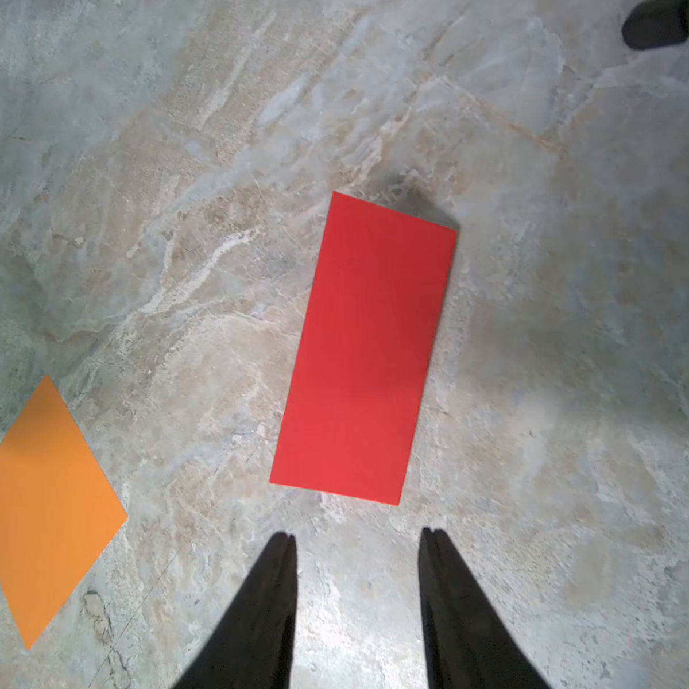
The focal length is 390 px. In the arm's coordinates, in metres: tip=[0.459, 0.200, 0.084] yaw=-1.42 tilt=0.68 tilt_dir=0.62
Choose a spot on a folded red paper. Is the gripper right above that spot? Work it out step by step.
Folded red paper: pixel (365, 348)
Where the gripper would land: (416, 487)
Offset right in the image: about -0.019 m
Offset up in the image: about 0.057 m
Image right, in the arm's axes = (cos(yaw), sin(yaw)) = (cos(-1.42), sin(-1.42)) = (0.150, -0.989)
Image up, in the arm's axes = (-sin(yaw), cos(yaw)) = (0.989, 0.150)
Move = offset right * image right + offset up * image up = -0.019 * (0.150, -0.989) + 0.057 * (0.989, 0.150) = (0.054, 0.027) m
Goal = tip + move = (0.459, 0.200) + (0.054, 0.027) = (0.513, 0.227) m
Distance to move = sqrt(0.054^2 + 0.027^2) = 0.060 m
Lined up (within 0.02 m)? 0.060 >= 0.02, so no
